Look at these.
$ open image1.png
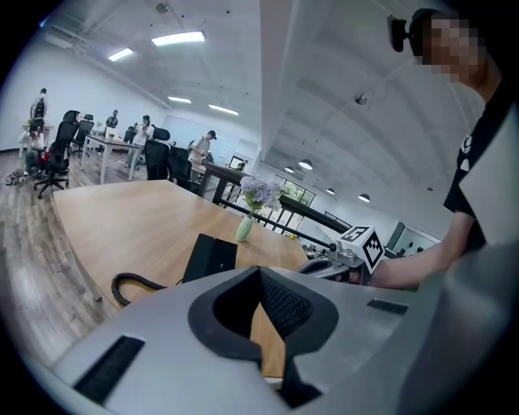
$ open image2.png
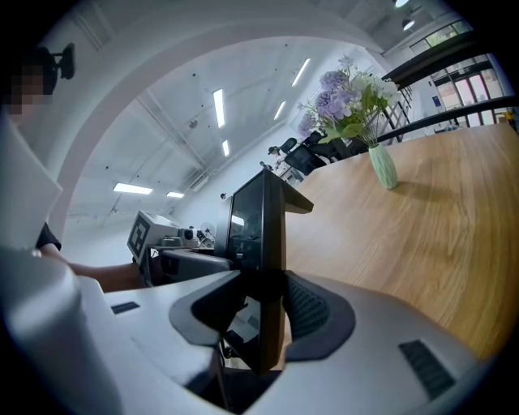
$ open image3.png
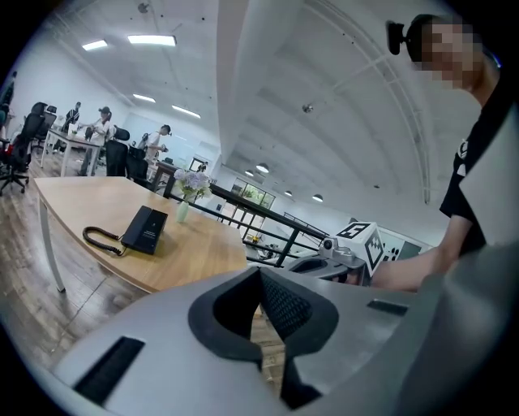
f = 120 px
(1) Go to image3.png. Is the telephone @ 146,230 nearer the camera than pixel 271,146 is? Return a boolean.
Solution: true
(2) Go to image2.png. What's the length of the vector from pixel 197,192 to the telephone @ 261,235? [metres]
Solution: 5.53 m
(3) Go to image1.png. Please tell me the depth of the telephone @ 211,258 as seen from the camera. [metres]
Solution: 0.29 m
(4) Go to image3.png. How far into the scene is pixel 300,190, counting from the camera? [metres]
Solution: 6.18 m
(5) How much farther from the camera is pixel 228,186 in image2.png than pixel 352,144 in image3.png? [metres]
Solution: 2.20 m
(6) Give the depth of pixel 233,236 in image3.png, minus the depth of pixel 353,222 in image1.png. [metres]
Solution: -4.15 m
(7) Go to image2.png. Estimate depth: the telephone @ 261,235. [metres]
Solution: 0.10 m
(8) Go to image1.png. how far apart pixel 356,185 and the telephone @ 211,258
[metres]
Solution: 6.40 m
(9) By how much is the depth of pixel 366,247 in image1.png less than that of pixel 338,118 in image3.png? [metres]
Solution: 2.06 m
